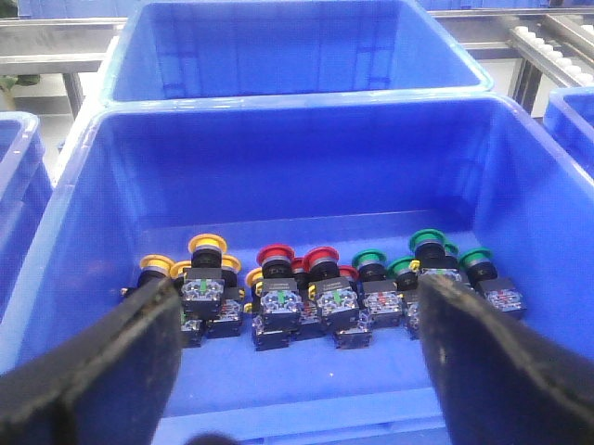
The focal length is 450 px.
Q: Give me the range from the camera to the spot at [110, 159]. I need it in cm. Use a full sentence.
A: The camera sees the spot at [110, 159] at a depth of 44.4 centimetres.
Q: Would you say the spot at [275, 31] or the spot at [516, 374] is farther from the camera? Use a full sentence.
A: Of the spot at [275, 31] and the spot at [516, 374], the camera is farther from the spot at [275, 31].
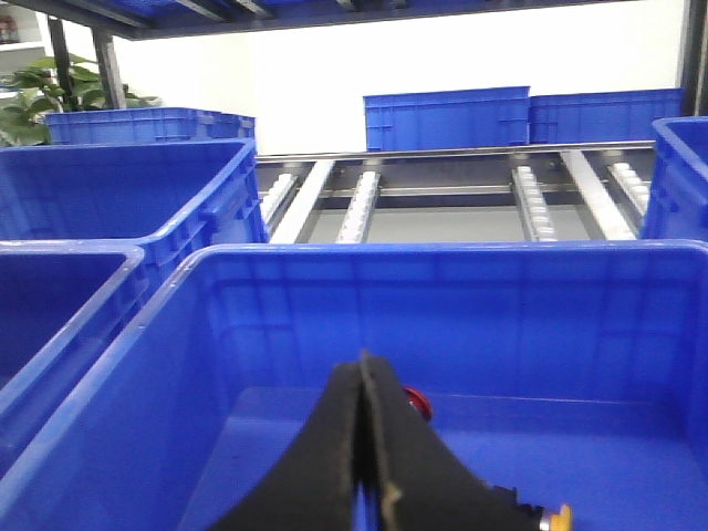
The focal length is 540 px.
Q: Give me the range from the camera to the spot at [247, 341]. I need it in cm. Use a full sentence.
A: The camera sees the spot at [247, 341] at a depth of 52.4 centimetres.
Q: Would you say the spot at [397, 456] or the spot at [595, 229] is farther from the camera? Use a full sentence.
A: Of the spot at [397, 456] and the spot at [595, 229], the camera is farther from the spot at [595, 229].
